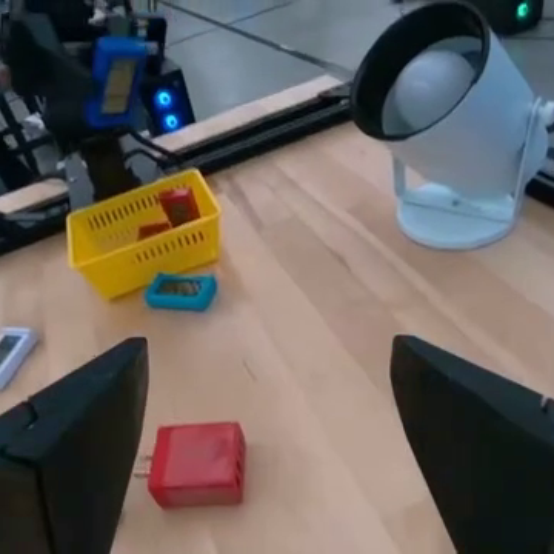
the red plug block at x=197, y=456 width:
6 centimetres
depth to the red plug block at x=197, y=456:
31 centimetres
